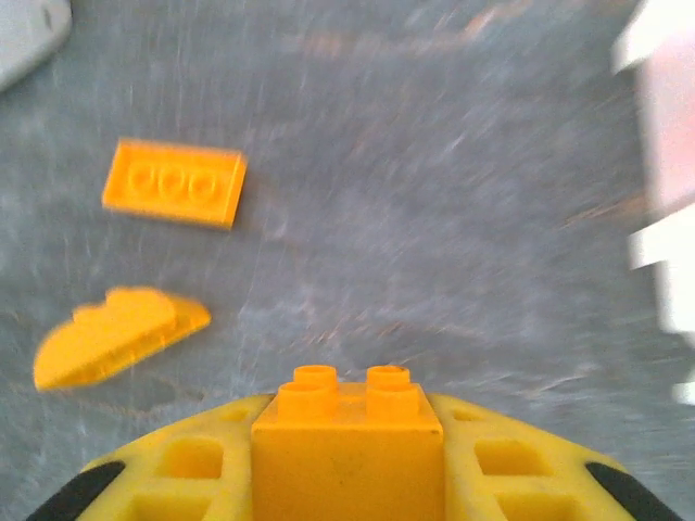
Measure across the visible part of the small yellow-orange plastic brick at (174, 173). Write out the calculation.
Actual size: about 3.5 cm
Edge pixels: (168, 218), (179, 146)
Size in pixels = sqrt((179 - 168)^2 + (218 - 146)^2) = 73 px
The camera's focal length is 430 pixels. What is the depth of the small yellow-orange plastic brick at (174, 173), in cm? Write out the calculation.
Distance = focal length * actual size / size in pixels = 430 * 3.5 / 73 = 20.6 cm
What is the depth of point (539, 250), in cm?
18.0
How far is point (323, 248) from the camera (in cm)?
19.3
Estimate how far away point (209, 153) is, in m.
0.197
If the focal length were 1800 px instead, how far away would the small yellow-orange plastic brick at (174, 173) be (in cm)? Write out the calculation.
Distance = focal length * actual size / size in pixels = 1800 * 3.5 / 73 = 86.3 cm
